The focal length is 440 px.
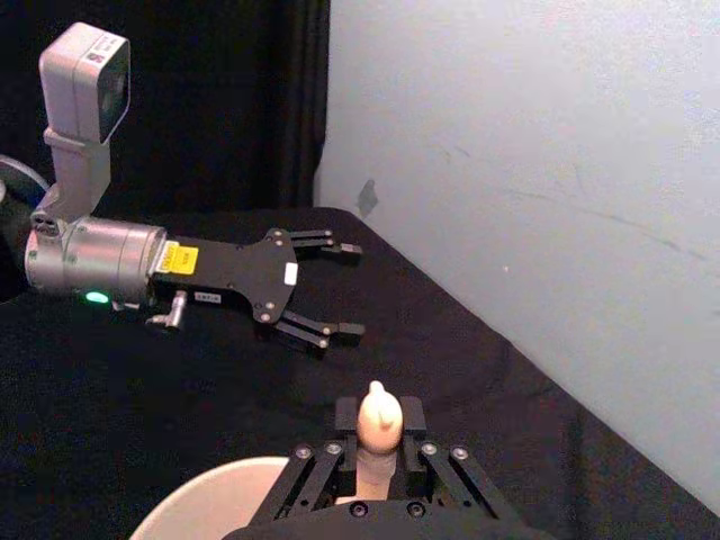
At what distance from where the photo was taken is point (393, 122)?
2.234 ft

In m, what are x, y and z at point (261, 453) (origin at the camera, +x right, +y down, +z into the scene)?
(-0.075, 0.143, 0.343)

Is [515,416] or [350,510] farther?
[515,416]

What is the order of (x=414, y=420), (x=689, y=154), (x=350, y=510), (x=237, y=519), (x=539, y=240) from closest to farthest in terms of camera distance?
(x=350, y=510) < (x=414, y=420) < (x=237, y=519) < (x=689, y=154) < (x=539, y=240)

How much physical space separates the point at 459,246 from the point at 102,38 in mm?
457

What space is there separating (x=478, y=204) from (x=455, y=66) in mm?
173

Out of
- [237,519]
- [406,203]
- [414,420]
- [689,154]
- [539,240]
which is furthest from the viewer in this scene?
[406,203]

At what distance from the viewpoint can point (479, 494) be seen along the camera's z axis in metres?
0.12

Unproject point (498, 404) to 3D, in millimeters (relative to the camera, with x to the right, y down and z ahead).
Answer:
(133, 126, 415)

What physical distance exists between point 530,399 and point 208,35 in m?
0.78

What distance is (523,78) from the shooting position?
1.499 ft

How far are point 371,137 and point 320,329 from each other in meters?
0.52

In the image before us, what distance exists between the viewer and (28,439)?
32.6cm

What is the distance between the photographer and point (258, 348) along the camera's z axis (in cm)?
45.8

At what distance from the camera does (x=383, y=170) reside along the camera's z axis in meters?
0.72

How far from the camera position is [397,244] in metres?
0.71

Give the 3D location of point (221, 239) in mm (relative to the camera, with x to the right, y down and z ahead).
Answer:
(-207, -48, 673)

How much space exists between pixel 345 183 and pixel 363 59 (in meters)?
0.22

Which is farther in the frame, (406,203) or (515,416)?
(406,203)

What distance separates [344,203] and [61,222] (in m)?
0.62

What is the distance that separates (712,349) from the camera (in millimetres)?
334

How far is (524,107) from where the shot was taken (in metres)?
0.46

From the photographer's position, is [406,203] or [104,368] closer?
[104,368]
